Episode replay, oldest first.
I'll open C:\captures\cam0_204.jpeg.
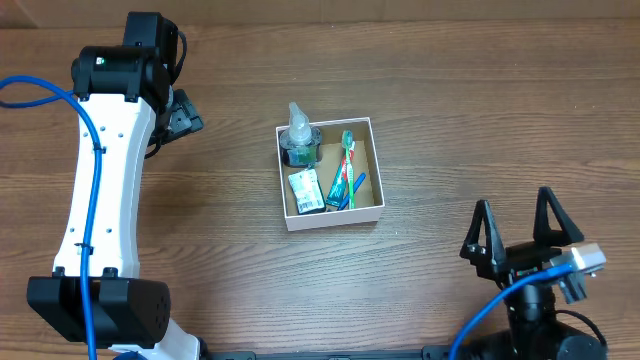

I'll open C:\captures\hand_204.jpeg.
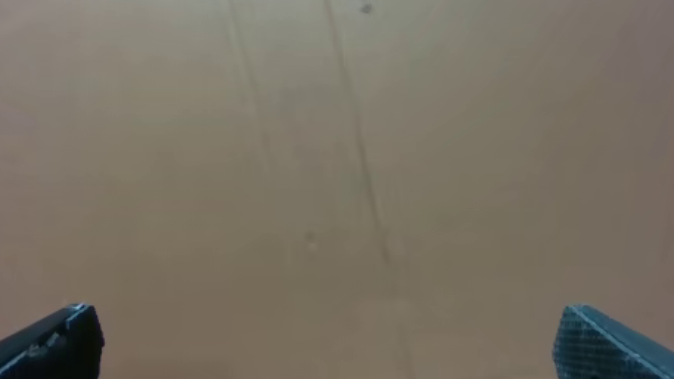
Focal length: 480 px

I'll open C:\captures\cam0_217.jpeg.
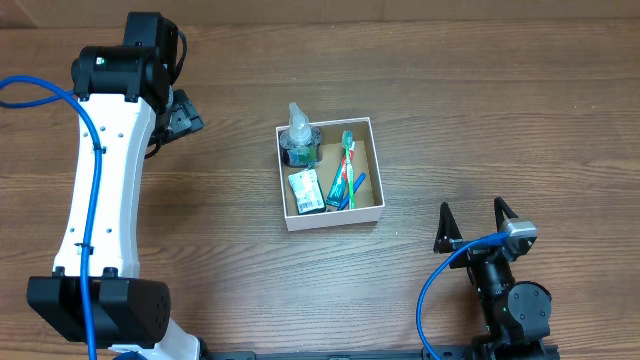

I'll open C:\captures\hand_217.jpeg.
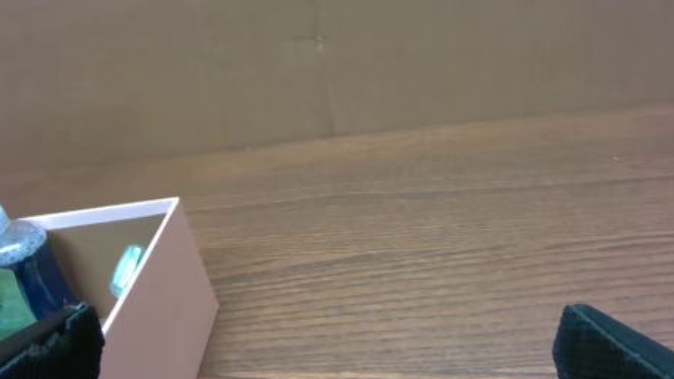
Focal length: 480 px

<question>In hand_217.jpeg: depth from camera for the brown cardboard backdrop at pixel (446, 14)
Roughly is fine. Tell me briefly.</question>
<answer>Roughly 55 cm from the viewpoint.</answer>
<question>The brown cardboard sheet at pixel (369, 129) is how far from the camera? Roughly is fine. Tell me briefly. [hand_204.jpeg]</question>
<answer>65 cm, roughly.</answer>
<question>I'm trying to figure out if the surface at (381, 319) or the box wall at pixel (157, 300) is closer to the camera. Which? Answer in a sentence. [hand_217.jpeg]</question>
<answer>The box wall at pixel (157, 300) is closest.</answer>
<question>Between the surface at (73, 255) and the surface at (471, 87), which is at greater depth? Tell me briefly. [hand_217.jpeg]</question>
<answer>Looks like the surface at (471, 87).</answer>
